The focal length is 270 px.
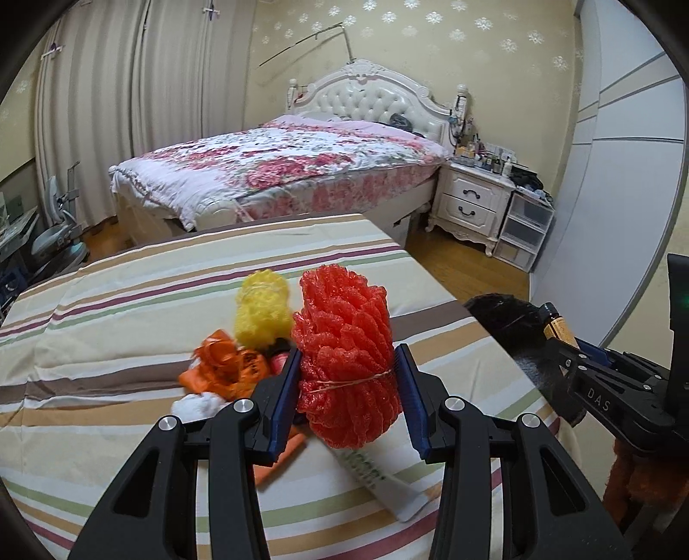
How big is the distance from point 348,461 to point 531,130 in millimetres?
2321

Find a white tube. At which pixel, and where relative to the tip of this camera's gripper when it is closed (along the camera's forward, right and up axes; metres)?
[388, 487], offset (0.000, 0.025, -0.089)

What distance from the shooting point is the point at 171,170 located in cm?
70.8

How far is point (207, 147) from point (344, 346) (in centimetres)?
145.7

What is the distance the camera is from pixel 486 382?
20.5 centimetres

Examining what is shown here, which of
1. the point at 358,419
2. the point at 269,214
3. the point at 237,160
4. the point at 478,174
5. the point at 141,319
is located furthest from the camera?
the point at 478,174

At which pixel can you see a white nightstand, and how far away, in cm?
(474, 203), 159.4 cm

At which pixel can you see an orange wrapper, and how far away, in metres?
[224,366], 0.162 metres

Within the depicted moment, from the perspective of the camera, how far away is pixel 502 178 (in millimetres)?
1491

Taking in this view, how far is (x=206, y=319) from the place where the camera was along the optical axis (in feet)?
0.788

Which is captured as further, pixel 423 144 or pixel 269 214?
pixel 423 144

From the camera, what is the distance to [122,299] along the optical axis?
0.245 m

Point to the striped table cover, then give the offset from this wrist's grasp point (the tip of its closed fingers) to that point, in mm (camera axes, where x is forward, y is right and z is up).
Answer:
[129, 302], offset (113, -269, 19)

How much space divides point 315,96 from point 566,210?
8.066ft

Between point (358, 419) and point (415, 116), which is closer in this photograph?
point (358, 419)

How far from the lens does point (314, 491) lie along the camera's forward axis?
13.2 cm

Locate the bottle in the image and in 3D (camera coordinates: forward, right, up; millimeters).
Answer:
(558,328), at (172, 180, -33)

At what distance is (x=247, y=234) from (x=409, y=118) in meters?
2.087

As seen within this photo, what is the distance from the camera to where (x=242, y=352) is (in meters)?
0.175

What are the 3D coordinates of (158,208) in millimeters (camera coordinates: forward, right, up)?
(587, -545, 233)

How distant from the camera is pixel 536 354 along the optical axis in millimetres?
403

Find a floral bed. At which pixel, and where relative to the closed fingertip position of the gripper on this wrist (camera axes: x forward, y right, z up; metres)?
[280, 172], offset (0.545, -0.190, 0.362)

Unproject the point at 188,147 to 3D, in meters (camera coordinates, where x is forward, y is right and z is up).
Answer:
(1.190, -0.949, 0.840)
